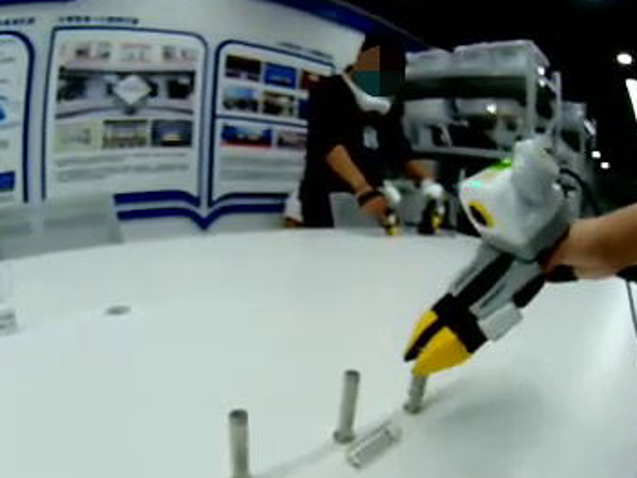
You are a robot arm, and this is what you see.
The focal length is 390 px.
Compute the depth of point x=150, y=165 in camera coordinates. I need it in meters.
2.10
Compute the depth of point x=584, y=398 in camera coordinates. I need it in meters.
0.33
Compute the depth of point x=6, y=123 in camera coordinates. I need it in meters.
1.50
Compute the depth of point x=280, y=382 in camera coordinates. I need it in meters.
0.35
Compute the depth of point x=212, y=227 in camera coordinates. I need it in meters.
2.44
